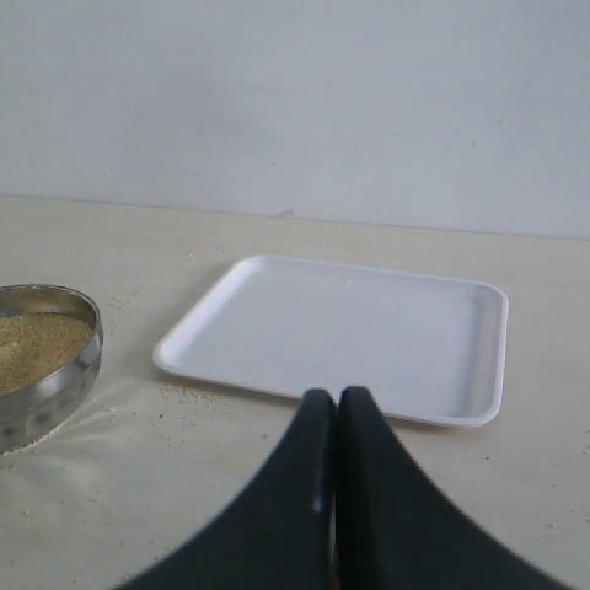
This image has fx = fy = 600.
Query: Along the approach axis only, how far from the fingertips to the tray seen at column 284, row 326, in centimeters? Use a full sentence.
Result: Along the gripper's pointing direction, the tray seen at column 284, row 326 lies ahead of the fingertips by 37.1 cm.
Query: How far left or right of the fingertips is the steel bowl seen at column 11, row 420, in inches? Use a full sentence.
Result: Measured left/right from the fingertips, the steel bowl seen at column 11, row 420 sits 7.4 in left.
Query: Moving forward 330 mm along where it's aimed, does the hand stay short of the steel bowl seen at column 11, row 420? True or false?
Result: false
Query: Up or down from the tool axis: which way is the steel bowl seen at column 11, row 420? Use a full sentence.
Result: In gripper coordinates, the vertical direction toward the steel bowl seen at column 11, row 420 is down.
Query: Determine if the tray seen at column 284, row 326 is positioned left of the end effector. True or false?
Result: true
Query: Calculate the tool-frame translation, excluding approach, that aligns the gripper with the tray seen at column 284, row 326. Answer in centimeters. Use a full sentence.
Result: The alignment correction needed for the tray seen at column 284, row 326 in the gripper frame is 4.3 cm left and 15.6 cm down.
